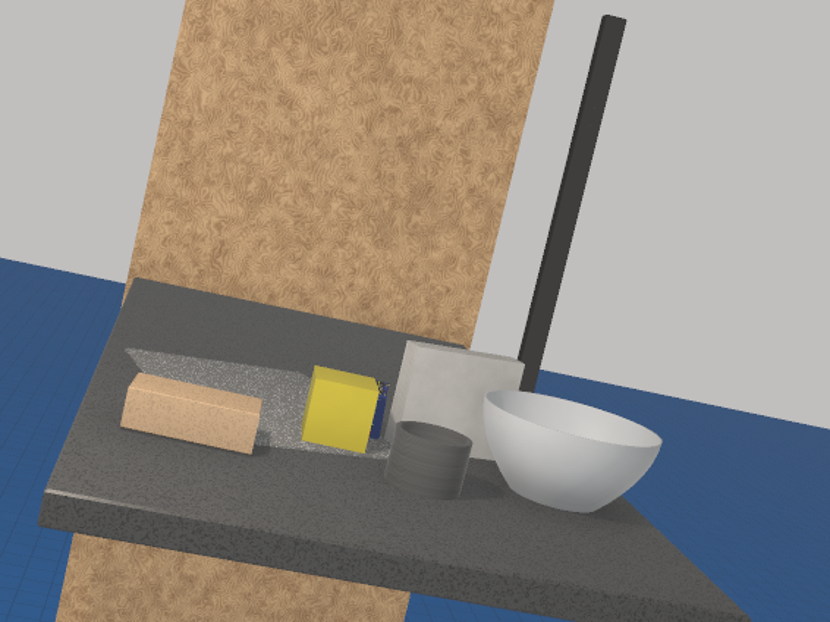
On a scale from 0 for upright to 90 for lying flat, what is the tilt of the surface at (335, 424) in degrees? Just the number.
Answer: 0
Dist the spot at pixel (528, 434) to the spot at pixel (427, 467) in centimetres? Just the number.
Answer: 10
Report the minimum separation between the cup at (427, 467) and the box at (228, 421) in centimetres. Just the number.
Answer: 12
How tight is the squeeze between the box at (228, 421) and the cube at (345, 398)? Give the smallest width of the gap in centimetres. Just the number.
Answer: 5
